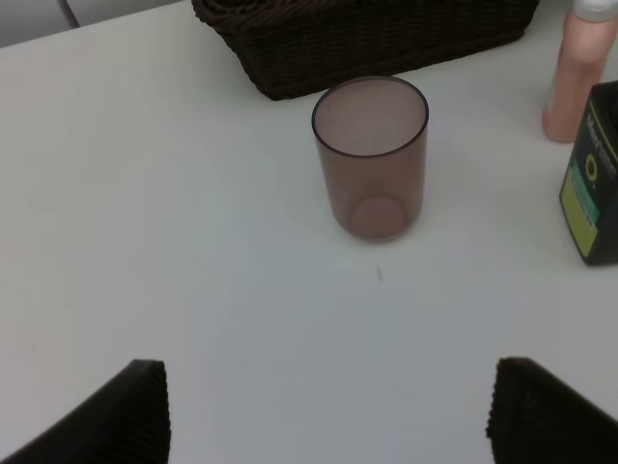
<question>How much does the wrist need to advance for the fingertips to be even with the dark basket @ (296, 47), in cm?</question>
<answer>35.5 cm</answer>
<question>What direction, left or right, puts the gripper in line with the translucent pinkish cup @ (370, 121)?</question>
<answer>right</answer>
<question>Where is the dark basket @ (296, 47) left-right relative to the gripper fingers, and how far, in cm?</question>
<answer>1.4 cm to the left</answer>
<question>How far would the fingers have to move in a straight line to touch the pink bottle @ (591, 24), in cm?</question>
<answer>32.2 cm</answer>
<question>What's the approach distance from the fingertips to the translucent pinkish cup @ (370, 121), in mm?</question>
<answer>270 mm</answer>
